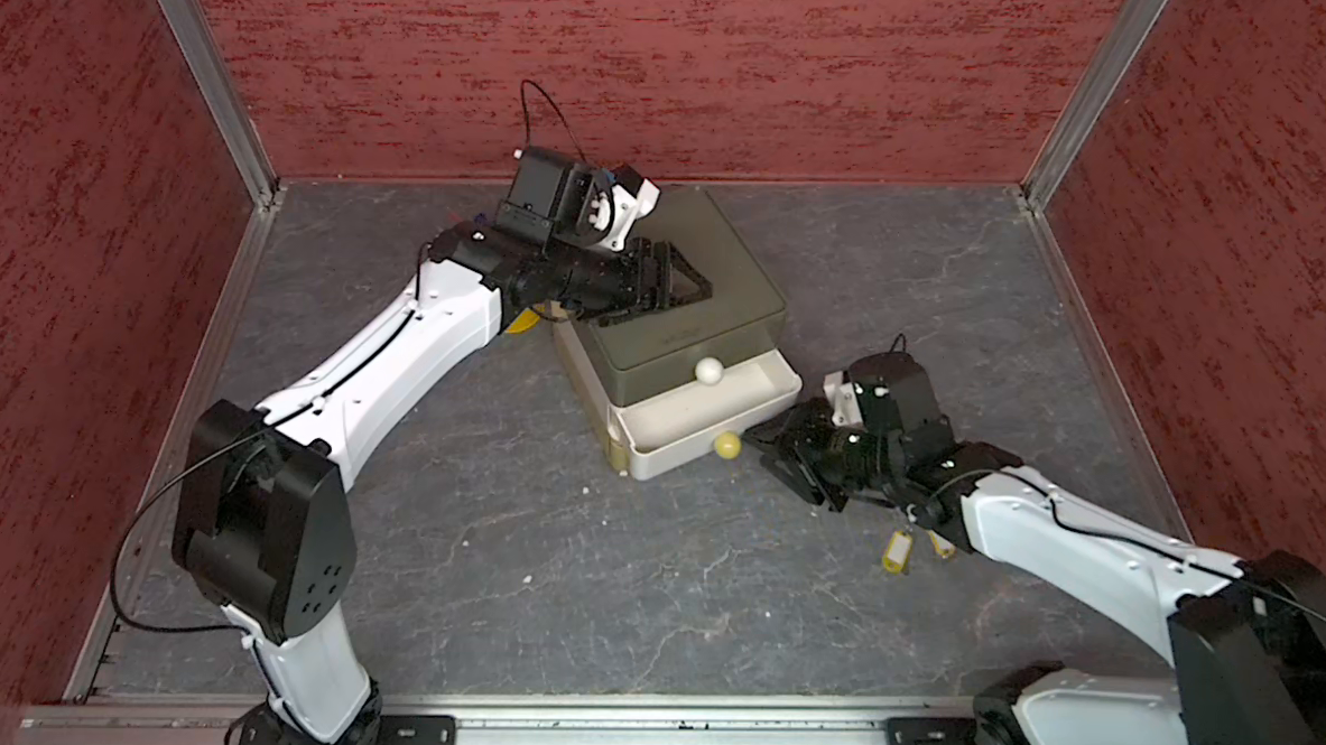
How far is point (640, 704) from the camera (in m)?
0.812
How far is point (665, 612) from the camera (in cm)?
84.5
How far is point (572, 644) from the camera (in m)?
0.825
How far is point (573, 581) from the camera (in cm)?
86.4
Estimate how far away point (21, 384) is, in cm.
76.3
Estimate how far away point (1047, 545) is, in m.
0.555
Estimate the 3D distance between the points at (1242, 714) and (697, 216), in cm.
62.2
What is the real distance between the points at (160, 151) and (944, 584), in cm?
104.1
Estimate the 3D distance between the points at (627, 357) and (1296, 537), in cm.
69.0
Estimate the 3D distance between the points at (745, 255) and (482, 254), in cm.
35.9
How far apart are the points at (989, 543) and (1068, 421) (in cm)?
47.4
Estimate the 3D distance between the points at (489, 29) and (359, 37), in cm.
17.3
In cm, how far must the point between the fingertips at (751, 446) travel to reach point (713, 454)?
5.1
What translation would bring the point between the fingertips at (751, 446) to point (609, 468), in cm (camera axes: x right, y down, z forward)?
-15.4, 4.0, 6.3
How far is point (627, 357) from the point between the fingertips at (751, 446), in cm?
19.4
